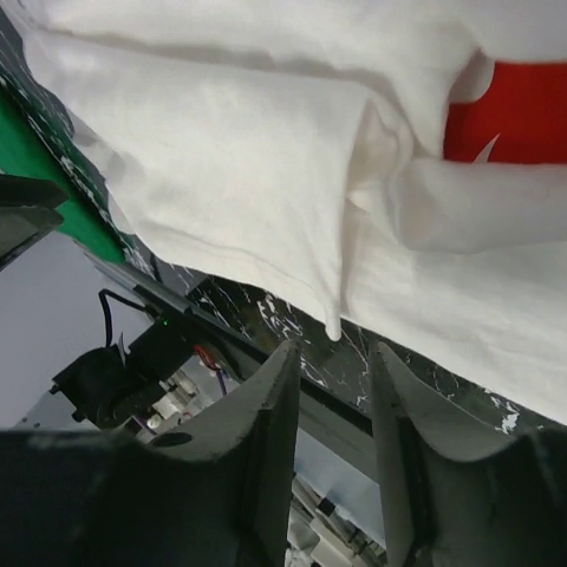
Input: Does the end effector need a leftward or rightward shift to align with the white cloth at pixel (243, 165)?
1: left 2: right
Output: 1: left
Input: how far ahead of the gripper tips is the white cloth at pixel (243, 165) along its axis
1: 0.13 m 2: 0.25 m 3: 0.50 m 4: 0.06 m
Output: 4: 0.06 m
